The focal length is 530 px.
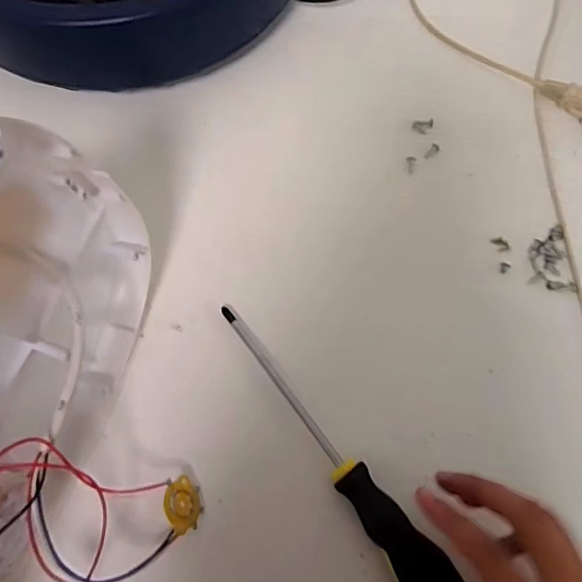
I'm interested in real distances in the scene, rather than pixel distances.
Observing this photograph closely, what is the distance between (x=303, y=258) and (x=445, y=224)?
106 millimetres

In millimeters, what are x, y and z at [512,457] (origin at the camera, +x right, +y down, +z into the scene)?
(142, 106, 349)

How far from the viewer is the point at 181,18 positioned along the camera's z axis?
0.357m

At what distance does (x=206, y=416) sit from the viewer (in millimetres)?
338

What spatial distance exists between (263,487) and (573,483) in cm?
19.0

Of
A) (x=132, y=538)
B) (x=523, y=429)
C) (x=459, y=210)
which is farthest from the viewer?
(x=459, y=210)

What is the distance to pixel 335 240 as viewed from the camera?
0.381 meters

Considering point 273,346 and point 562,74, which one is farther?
point 562,74

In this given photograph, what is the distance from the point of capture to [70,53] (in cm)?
36.1

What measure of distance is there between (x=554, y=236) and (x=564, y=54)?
16.3 centimetres

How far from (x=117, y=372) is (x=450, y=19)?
0.391m

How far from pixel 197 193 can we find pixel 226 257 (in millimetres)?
54

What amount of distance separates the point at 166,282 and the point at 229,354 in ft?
0.216

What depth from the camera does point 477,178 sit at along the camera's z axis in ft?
1.294

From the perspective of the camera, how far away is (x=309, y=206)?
0.381 m

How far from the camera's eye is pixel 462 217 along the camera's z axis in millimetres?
384

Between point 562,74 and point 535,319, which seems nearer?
point 535,319

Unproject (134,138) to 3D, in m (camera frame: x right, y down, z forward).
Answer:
(-0.117, -0.113, 0.387)

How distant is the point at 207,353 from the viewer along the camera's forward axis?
351 mm

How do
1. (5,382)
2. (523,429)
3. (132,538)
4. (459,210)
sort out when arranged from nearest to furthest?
(5,382), (132,538), (523,429), (459,210)

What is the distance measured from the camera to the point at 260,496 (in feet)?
1.065

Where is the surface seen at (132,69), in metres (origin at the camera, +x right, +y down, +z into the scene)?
(-0.113, -0.159, 0.369)

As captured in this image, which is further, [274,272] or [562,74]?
[562,74]
